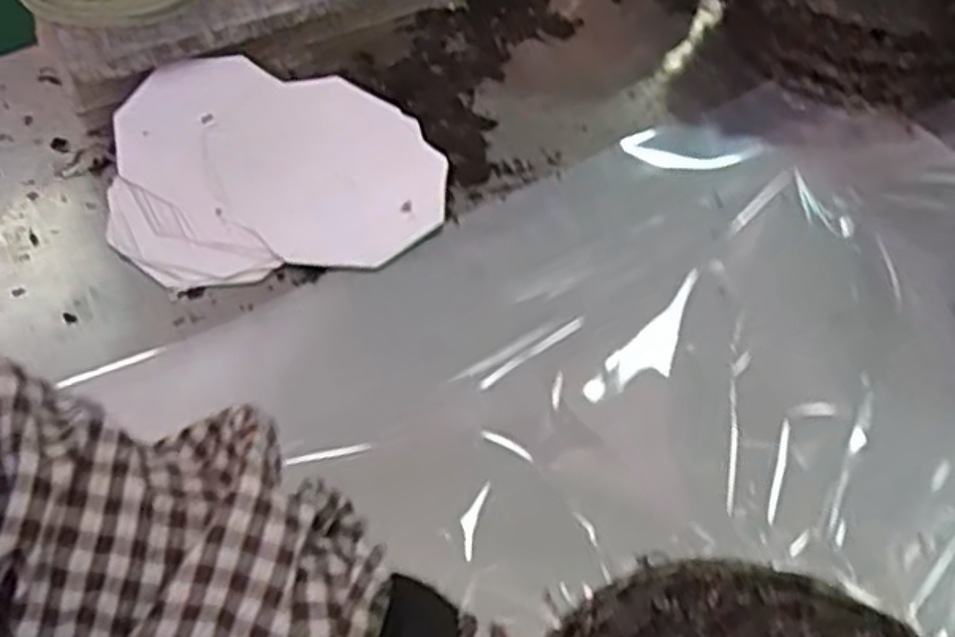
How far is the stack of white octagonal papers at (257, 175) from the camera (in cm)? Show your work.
Edge pixels: (107, 203), (447, 162)
True size ≈ 23.7 cm
Size in the image = √((447 - 107)² + (203 - 162)²) = 342 px
Focal length ≈ 950 px
Distance from the camera = focal length · true size / size in the image = 950 · 23.7 / 342 = 65.8 cm
